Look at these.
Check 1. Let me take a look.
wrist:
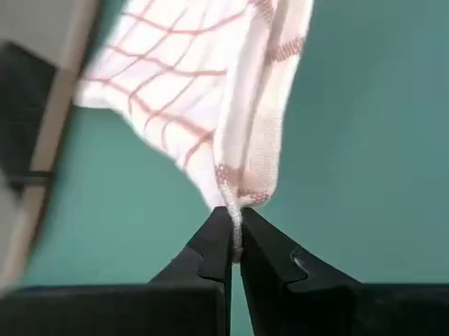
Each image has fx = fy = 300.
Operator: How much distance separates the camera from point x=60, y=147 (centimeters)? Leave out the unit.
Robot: 47.0
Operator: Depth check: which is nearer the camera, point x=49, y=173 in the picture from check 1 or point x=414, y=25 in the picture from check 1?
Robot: point x=414, y=25 in the picture from check 1
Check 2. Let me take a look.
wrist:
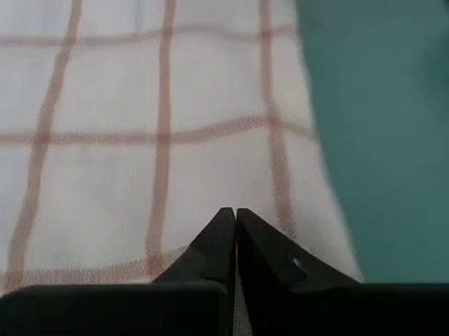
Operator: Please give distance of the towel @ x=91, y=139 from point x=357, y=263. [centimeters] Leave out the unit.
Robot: 13.6
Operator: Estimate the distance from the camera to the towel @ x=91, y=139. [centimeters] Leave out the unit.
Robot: 14.2
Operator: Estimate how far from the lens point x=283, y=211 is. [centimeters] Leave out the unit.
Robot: 13.1
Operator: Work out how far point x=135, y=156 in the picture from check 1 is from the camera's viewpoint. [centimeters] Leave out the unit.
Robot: 44.6
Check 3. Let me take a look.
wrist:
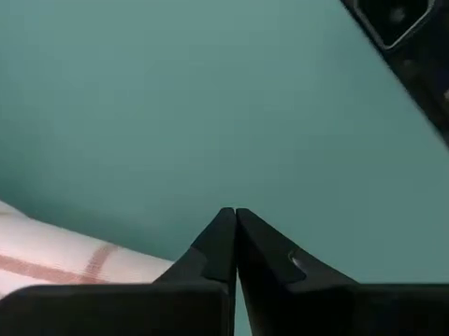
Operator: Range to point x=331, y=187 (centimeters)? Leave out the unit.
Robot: 19.9
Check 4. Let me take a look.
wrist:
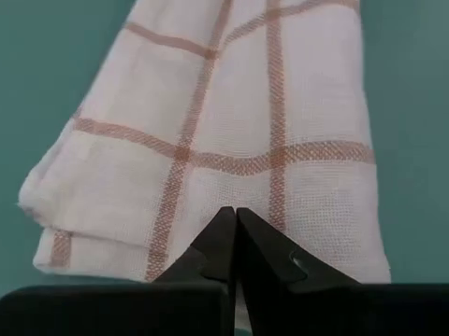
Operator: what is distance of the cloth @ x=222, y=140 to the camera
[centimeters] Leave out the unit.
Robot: 13.2
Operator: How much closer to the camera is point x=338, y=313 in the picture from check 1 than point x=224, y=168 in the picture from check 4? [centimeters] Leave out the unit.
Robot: 8.7
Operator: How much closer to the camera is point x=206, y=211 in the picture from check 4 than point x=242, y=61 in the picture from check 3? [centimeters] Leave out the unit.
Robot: 10.2
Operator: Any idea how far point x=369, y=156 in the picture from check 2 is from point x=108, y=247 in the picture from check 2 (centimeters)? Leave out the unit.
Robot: 14.0
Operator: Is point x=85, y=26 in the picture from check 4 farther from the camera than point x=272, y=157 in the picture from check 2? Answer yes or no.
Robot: Yes.
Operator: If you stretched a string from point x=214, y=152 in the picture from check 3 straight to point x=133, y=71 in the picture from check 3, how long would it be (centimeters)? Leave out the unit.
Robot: 8.7
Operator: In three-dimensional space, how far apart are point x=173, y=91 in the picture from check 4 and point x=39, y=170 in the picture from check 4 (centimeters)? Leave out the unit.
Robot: 7.1
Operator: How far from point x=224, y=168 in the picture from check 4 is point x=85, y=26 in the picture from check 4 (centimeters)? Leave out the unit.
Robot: 12.5
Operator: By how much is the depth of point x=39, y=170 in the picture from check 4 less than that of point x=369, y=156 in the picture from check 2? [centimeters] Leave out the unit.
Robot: 4.0
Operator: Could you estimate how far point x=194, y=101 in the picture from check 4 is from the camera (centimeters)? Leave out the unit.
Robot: 14.8
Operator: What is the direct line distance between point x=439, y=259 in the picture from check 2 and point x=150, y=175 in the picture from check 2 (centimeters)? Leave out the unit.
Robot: 13.8
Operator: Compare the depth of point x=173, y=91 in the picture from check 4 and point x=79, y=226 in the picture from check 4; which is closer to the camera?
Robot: point x=79, y=226 in the picture from check 4
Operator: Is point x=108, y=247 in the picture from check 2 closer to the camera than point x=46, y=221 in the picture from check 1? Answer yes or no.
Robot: Yes.
